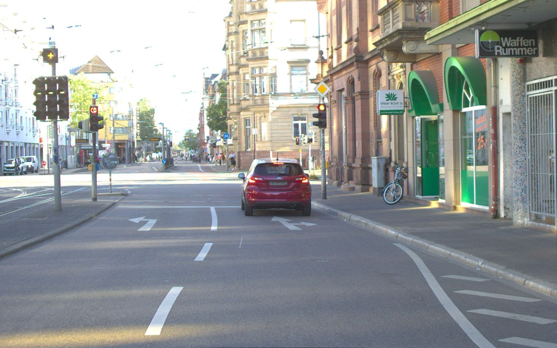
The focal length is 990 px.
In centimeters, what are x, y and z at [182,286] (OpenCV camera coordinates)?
(-111, 136, 1172)

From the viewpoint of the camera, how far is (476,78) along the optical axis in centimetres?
2155

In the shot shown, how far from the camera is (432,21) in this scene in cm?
2494

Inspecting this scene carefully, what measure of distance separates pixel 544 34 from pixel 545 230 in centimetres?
349

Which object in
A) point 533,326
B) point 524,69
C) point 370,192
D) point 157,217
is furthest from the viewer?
point 370,192

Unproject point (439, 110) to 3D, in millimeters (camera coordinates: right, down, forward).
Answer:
(4472, -1627, 27258)

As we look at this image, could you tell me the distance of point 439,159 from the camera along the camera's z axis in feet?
92.0

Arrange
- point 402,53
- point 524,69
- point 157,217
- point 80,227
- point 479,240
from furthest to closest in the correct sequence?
point 402,53
point 157,217
point 80,227
point 524,69
point 479,240

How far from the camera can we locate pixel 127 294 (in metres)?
10.9

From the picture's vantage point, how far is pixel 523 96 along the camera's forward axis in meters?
18.7

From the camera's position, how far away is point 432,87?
25.4 metres

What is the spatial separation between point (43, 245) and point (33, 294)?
5.88 meters

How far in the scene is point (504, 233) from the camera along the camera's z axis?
58.4 feet

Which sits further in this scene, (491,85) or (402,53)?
(402,53)

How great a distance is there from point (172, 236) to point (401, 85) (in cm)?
1371

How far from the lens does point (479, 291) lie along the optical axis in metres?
11.4

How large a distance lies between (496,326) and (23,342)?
163 inches

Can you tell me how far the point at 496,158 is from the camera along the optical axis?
21.3 metres

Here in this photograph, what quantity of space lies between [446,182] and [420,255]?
12194 mm

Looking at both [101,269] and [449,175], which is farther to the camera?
[449,175]

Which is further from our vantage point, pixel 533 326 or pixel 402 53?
pixel 402 53

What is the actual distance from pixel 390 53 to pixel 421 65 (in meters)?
3.07

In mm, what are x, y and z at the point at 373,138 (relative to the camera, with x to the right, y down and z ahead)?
(3433, -1117, 35137)
